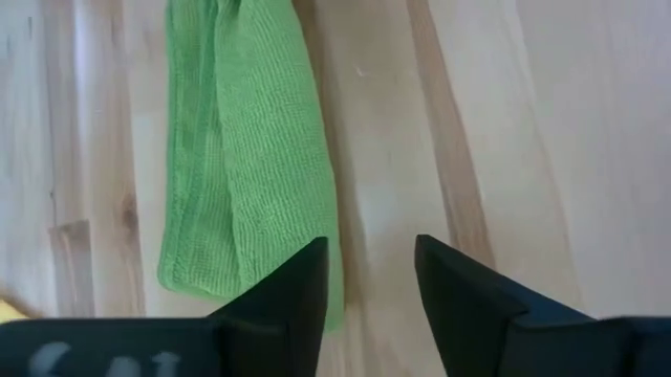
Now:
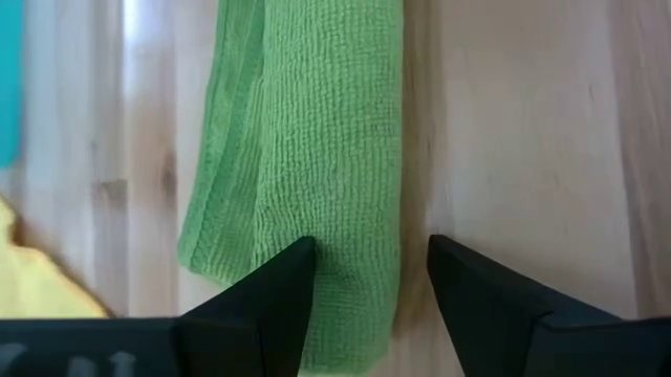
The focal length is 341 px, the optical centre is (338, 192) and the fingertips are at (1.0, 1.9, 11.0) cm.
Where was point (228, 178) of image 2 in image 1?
[195, 208]
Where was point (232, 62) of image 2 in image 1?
[185, 122]
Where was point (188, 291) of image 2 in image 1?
[155, 313]
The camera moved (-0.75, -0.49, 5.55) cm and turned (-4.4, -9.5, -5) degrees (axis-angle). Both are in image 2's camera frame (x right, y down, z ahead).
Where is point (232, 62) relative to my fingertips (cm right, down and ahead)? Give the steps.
Match in image 1: (185, 122)
Lens distortion: small
Corrected for the turn = (185, 122) rotated by (4.4, 9.5, 5) degrees = (254, 89)
Parallax in y = 89 - 62 = 27 px
Pixels from centre = 89 - 192 = -103 px
Depth = (focal length * move down - pixels from centre * move ahead) / parallax = (341 * (-0.49) - (-103) * 5.55) / 27 = (-167.09 - (-571.65)) / 27 = 404.56 / 27 = 15.0 cm
Right of the camera = (x - centre x) * depth / focal length = (232 - 338) * 15.0 / 341 = -4.7 cm
Down from the camera = (y - centre y) * depth / focal length = (62 - 192) * 15.0 / 341 = -5.7 cm
From the fingertips = (right, down, depth) - fingertips = (-4.7, -5.7, 15.0) - (1.0, 1.9, 11.0) = (-5.7, -7.6, 4.0) cm
If I closed now, would that point be between the fingertips? no
